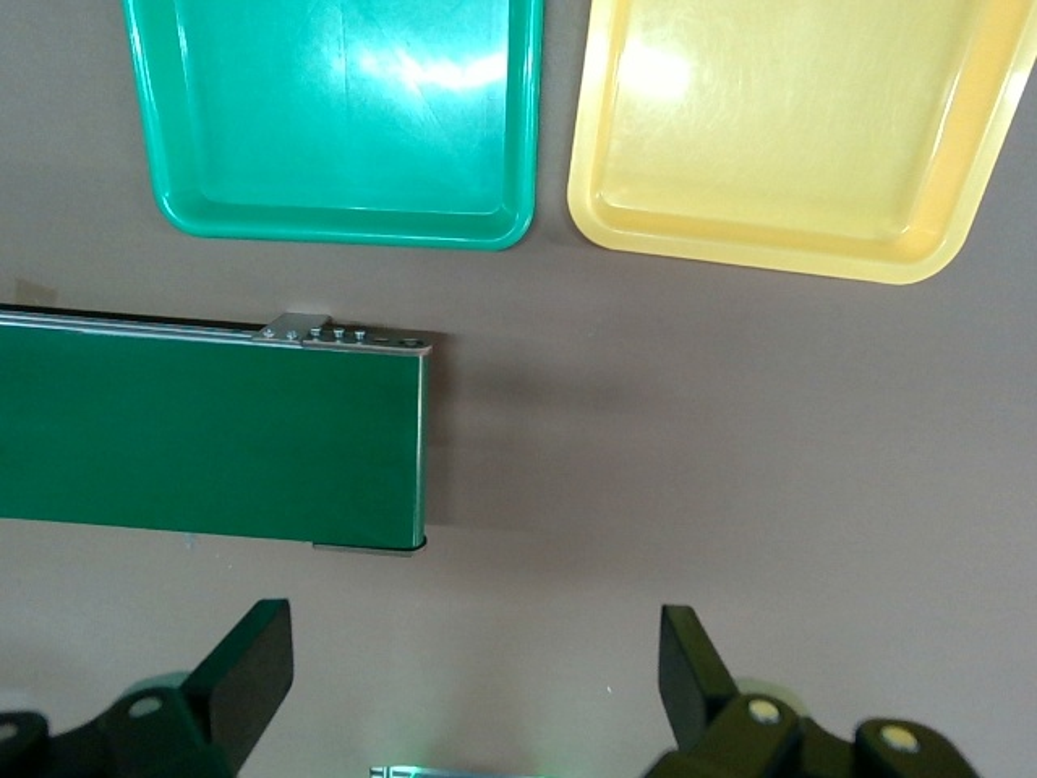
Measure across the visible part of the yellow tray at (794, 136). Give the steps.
Actual size ≈ 26.5 cm
Edges: (574, 142), (1002, 142)
Size in pixels = 1002 − 574 = 428 px
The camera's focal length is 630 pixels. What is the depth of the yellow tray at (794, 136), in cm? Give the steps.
Depth = focal length × actual size / size in pixels = 630 × 26.5 / 428 = 39.0 cm
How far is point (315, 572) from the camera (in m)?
0.554
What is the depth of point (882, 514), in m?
0.516
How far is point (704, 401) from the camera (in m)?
0.483
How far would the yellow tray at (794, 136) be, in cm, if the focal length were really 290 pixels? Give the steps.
Depth = focal length × actual size / size in pixels = 290 × 26.5 / 428 = 18.0 cm
